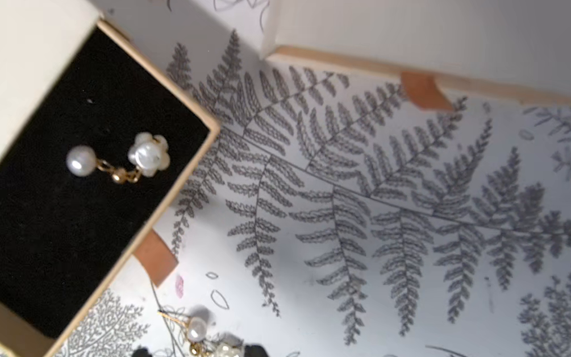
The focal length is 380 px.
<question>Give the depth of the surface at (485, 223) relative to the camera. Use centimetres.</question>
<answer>15.7 cm</answer>
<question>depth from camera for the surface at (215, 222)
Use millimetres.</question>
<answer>138 mm</answer>
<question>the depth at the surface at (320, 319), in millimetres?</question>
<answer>152 mm</answer>
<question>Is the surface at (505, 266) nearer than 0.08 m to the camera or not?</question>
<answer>no</answer>
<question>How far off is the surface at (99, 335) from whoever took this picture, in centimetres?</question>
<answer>13.7 cm</answer>
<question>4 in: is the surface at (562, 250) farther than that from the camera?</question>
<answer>yes</answer>
